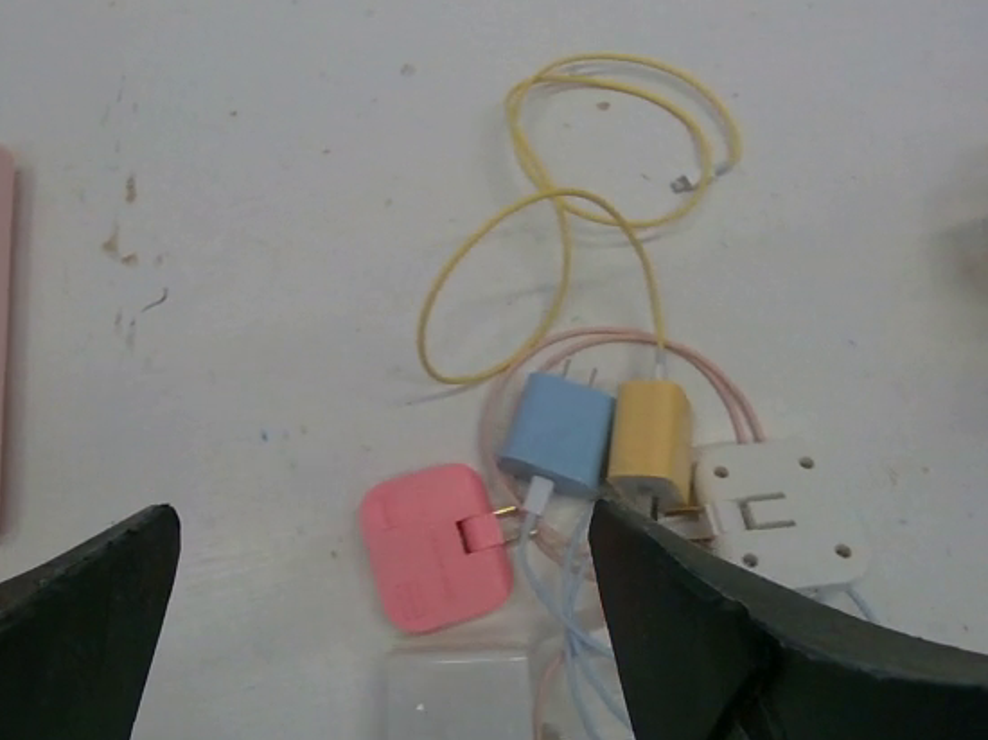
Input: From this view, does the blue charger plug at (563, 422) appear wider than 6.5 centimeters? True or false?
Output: false
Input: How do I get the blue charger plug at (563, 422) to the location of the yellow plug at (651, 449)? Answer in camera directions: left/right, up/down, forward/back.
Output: right 3.1 centimeters, then down 1.0 centimeters, then back 1.8 centimeters
